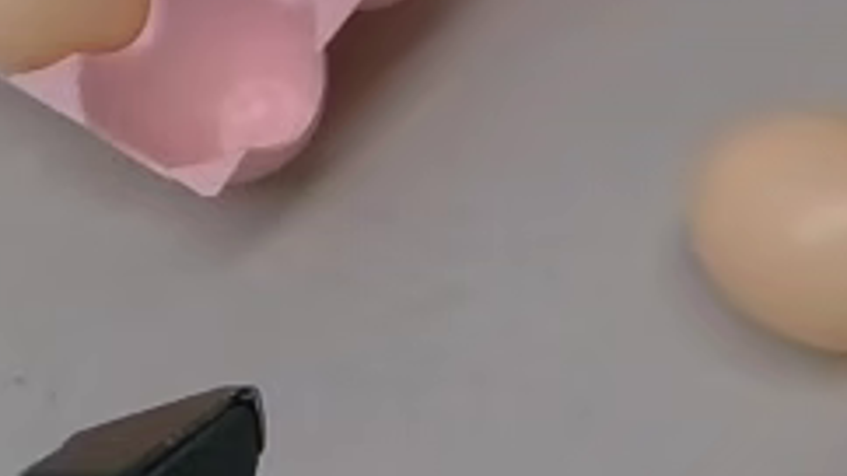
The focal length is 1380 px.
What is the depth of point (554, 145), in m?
0.272
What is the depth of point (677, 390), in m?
0.243
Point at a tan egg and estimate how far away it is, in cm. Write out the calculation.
Location: (827, 222)
Edge pixels: (829, 113), (829, 348)
Apparent size = 348 − 113 = 235 px
True size ≈ 3.9 cm
Depth = focal length × true size ÷ apparent size = 1380 × 3.9 ÷ 235 = 22.9 cm
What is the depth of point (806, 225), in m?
0.217
